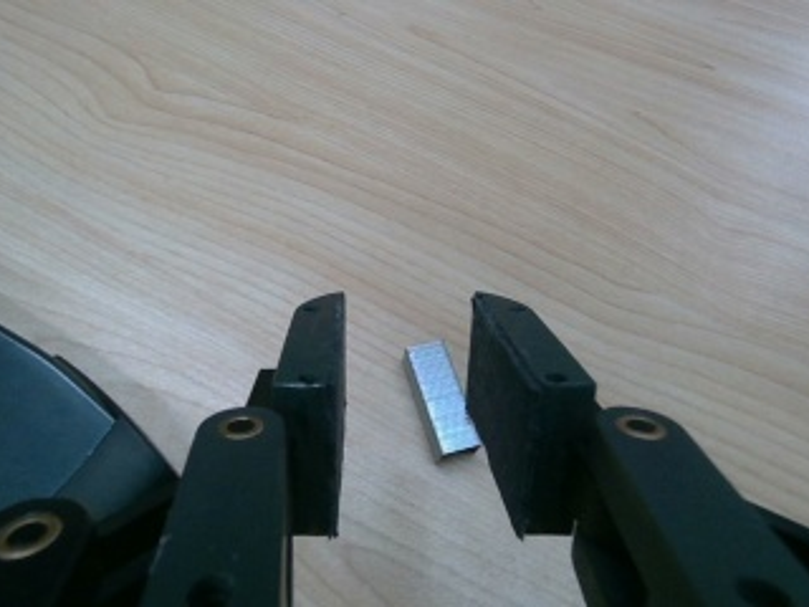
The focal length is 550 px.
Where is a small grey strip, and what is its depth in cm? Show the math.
Location: (428, 365)
Endpoints: (422, 343), (458, 451)
Size in pixels = √((458 − 422)² + (451 − 343)²) = 114 px
Actual size ≈ 3.4 cm
Distance = focal length × actual size ÷ size in pixels = 550 × 3.4 ÷ 114 = 16.4 cm
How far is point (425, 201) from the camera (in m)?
0.216
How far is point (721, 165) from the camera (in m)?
0.235
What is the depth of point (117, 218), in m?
0.205
